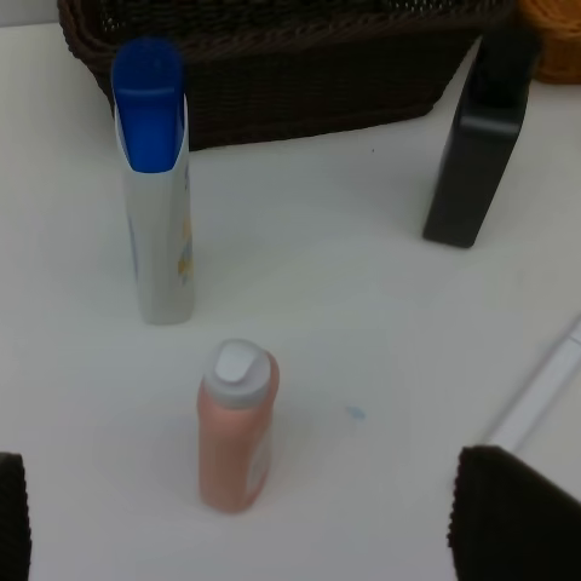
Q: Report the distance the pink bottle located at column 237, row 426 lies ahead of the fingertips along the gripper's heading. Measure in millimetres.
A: Approximately 162mm
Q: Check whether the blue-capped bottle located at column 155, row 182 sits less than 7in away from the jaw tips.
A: No
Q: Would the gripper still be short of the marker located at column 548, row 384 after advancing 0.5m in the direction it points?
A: No
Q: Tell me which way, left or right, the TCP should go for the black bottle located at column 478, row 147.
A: Right
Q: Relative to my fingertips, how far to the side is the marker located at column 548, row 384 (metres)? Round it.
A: Right 0.19m
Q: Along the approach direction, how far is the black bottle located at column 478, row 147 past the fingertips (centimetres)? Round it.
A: Approximately 31cm
